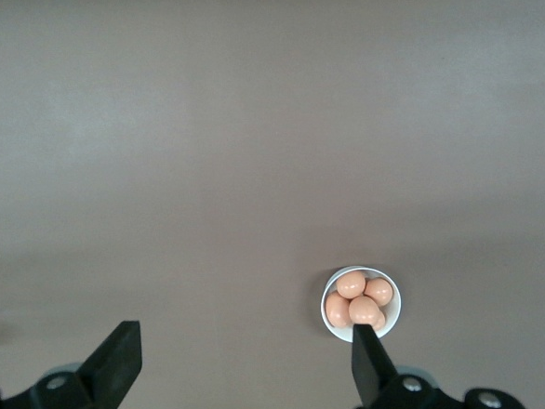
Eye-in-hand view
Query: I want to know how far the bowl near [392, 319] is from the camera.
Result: It's 53.7 cm away.
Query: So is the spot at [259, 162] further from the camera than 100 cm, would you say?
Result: No
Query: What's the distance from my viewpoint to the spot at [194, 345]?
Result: Approximately 59.1 cm.
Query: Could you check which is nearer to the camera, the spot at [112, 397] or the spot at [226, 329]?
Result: I'd say the spot at [112, 397].
